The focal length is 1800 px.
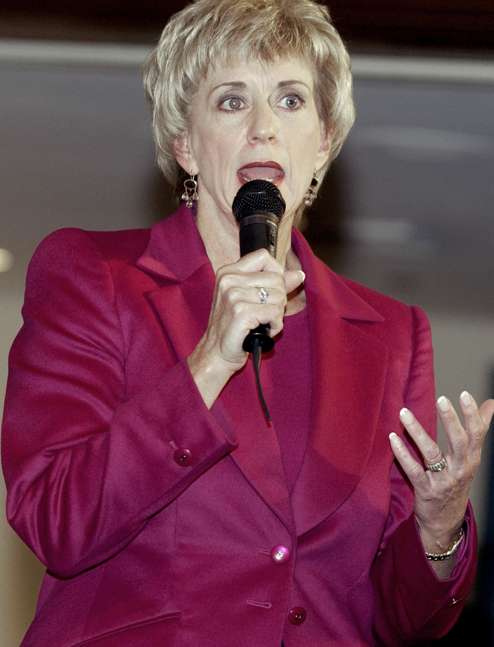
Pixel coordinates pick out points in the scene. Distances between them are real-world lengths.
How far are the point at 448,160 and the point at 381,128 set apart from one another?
0.87ft

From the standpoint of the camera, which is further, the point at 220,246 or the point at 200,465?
the point at 220,246

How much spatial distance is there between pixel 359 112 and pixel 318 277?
2.33m

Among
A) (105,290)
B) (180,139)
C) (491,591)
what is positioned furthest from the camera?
(491,591)

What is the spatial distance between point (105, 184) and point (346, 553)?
122 inches

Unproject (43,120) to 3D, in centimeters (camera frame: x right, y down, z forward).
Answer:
(-71, -70, 622)

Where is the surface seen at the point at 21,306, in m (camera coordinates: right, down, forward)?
(-0.80, -0.06, 6.36)

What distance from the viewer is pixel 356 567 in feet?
11.2

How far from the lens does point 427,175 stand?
6373 millimetres

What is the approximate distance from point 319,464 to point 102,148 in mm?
3124

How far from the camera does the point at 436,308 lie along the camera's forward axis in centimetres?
624

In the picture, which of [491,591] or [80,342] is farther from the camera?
[491,591]

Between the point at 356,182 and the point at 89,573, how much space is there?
133 inches

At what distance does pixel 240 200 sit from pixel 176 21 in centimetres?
106

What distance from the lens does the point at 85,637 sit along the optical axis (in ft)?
9.78

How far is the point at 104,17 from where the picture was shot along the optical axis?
19.6ft

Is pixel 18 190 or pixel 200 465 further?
pixel 18 190

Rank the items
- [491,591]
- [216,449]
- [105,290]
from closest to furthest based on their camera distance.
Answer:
[216,449] < [105,290] < [491,591]

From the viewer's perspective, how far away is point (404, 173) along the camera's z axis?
20.9 ft

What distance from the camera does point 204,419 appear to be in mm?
2875

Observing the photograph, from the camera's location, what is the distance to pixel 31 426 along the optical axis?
3110mm

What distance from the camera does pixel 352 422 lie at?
11.6 feet

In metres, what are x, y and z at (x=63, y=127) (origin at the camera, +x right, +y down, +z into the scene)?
(-0.64, -0.68, 6.24)
